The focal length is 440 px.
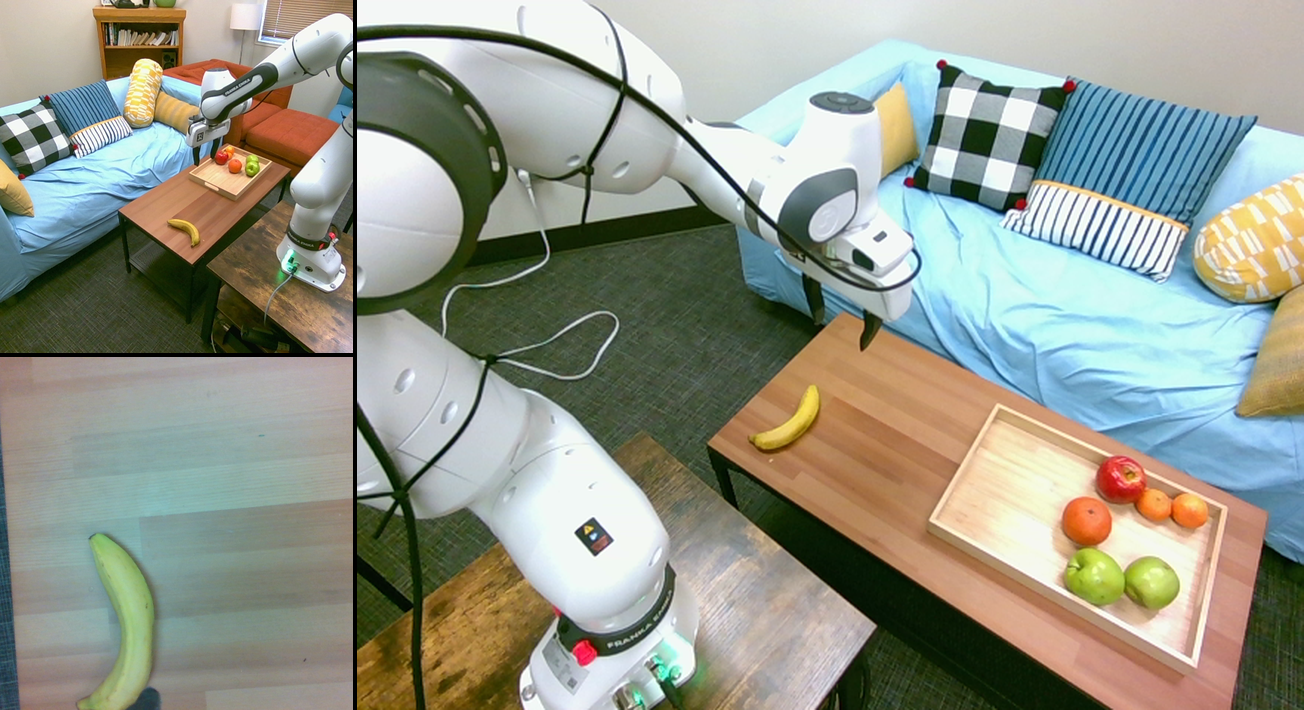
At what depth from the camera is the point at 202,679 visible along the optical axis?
16.98 inches

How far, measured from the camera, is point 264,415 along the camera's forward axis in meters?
0.440

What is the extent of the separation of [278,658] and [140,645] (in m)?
0.133

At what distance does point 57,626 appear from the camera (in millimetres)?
444

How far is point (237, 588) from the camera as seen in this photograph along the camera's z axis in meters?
0.434

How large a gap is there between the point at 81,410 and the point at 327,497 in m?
0.261

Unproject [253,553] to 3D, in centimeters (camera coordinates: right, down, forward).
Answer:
(7.5, 1.9, 43.3)

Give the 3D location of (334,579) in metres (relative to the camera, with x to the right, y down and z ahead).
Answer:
(0.152, 0.045, 0.431)

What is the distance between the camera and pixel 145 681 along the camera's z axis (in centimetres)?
42.0

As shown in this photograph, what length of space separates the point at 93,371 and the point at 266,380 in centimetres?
17.6

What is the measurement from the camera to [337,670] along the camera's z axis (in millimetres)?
425

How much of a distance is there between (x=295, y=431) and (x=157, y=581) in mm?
201

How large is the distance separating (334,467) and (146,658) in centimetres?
25.8

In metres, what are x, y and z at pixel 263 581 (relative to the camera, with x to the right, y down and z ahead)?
(0.084, 0.046, 0.433)

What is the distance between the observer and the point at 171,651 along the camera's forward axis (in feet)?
1.425

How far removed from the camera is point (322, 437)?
0.440 metres

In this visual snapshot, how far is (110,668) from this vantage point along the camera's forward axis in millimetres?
440

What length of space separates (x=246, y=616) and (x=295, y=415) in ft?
0.670
